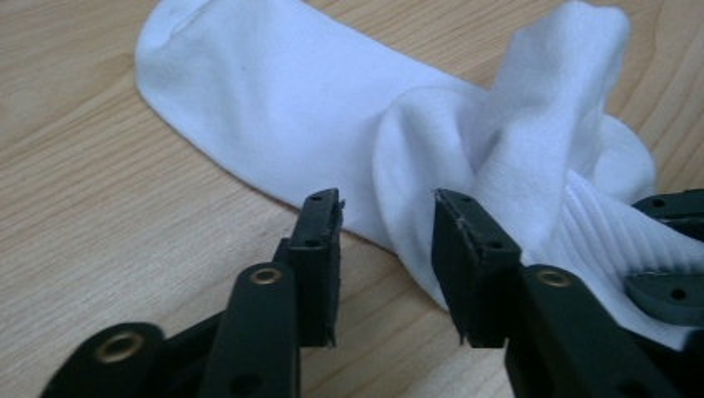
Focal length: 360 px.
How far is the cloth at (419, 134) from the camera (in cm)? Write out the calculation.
Real size ~ 18.3 cm
Endpoints: (137, 81), (652, 179)
Size in the image = sqrt((652 - 137)**2 + (179 - 81)**2) = 524 px
Depth = focal length * real size / size in the image = 360 * 18.3 / 524 = 12.6 cm
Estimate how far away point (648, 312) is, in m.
0.091
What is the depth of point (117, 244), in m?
0.110
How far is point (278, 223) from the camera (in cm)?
11.9
